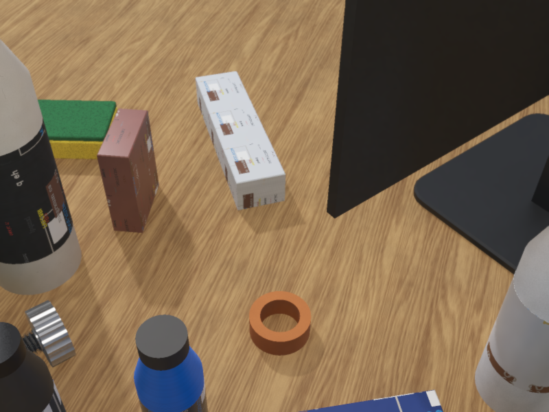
Question: Work out how far the spot at (x=204, y=406) is from the bottle near (x=168, y=368).
Answer: Estimated: 6cm.

Question: Where along the depth axis is the spot at (x=204, y=406), counting from the camera?
Answer: That's 43cm.

Question: Tell me how far it is between the box near (x=240, y=141) and the spot at (x=161, y=329).
Answer: About 31cm, straight-line.

Question: Work out how far the bottle near (x=168, y=368) is from the camera's viewpoint.
Answer: The bottle near (x=168, y=368) sits about 38cm away.

Question: Checking: how far is the spot at (x=161, y=329) from my camera right now?
Answer: Roughly 38cm.

